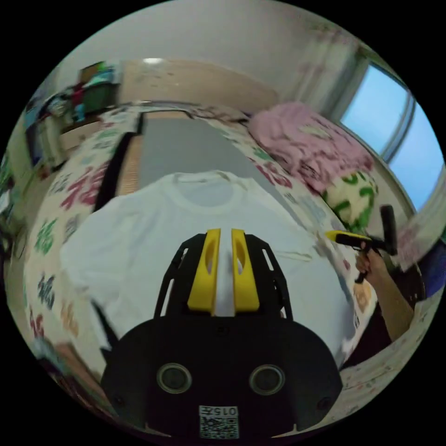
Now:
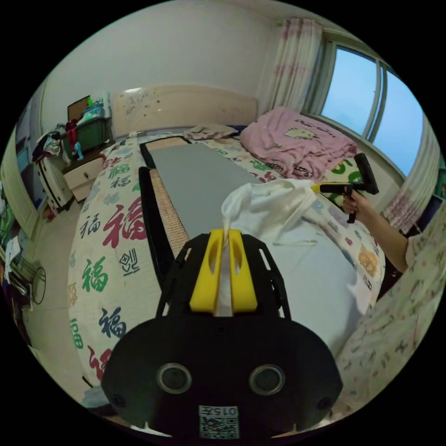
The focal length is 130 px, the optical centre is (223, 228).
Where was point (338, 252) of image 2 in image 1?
[333, 274]
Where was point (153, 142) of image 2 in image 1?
[154, 112]
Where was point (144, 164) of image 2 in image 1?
[134, 130]
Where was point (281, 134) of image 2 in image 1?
[293, 128]
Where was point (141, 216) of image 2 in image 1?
[100, 179]
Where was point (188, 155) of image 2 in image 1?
[184, 128]
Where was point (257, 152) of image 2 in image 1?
[262, 140]
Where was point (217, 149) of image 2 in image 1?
[219, 129]
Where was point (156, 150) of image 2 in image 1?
[153, 119]
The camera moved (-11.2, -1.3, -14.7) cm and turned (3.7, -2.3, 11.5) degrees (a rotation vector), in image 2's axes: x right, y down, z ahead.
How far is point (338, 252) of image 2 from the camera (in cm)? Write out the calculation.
In image 1: (333, 274)
Lens distortion: too large to triangulate
Estimated depth: about 55.1 cm
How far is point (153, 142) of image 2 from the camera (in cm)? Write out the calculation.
In image 1: (154, 112)
Lens distortion: too large to triangulate
Estimated depth: about 128.5 cm
